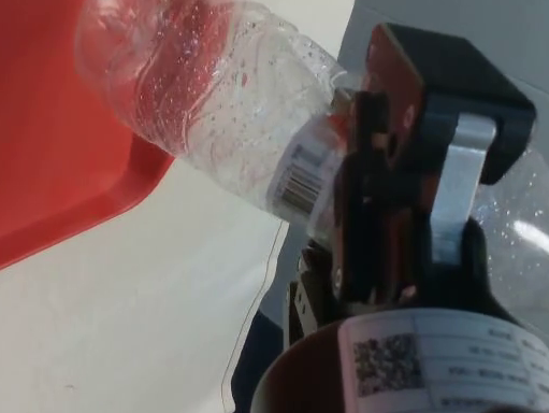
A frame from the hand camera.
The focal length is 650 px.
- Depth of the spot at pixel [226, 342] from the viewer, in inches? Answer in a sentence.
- Along the camera's viewing axis, the spot at pixel [226, 342] is 29 inches out.
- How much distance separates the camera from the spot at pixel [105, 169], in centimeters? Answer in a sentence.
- Along the camera's viewing axis, the spot at pixel [105, 169] is 40 centimeters out.
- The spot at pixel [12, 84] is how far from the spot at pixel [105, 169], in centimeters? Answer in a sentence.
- The distance from the spot at pixel [105, 169] to the spot at pixel [12, 84] is 10 centimeters.
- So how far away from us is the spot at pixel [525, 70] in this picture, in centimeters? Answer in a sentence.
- The spot at pixel [525, 70] sits 106 centimeters from the camera.
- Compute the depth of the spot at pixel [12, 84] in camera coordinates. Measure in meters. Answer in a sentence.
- Looking through the camera, the spot at pixel [12, 84] is about 0.31 meters away.
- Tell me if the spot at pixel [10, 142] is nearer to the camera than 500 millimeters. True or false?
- true
